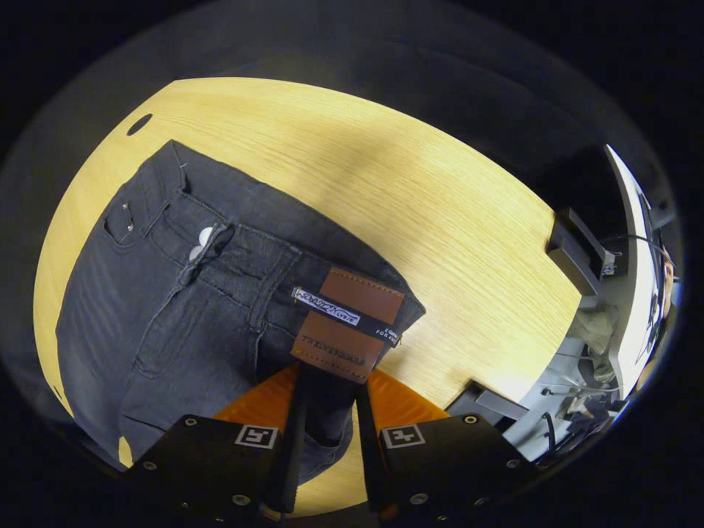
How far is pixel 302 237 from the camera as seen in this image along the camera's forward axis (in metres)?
0.15

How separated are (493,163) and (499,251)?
0.332 ft

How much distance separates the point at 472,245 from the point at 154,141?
37.5 cm

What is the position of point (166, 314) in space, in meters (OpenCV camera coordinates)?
(-0.139, 0.044, 0.133)

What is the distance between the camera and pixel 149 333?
0.421 feet

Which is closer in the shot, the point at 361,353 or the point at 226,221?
the point at 361,353

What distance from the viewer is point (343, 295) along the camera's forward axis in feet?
0.40

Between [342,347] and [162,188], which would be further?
[162,188]

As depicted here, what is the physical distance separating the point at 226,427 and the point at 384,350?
8.7 centimetres

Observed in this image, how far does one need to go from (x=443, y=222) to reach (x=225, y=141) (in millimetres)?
214

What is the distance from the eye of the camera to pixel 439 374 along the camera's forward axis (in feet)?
0.47

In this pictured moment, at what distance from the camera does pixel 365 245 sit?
6.07 inches

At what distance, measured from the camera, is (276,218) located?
0.16 metres

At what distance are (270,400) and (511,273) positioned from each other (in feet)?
0.62

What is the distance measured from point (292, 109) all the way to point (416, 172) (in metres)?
0.14

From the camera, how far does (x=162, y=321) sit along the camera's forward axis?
0.13 metres

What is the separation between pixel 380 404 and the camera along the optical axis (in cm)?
9.0

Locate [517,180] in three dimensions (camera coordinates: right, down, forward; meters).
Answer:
(0.165, -0.093, 0.175)

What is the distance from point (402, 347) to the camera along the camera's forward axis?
5.75 inches

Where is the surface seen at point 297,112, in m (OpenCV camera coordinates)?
(-0.049, -0.172, 0.184)

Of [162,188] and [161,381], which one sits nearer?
[161,381]
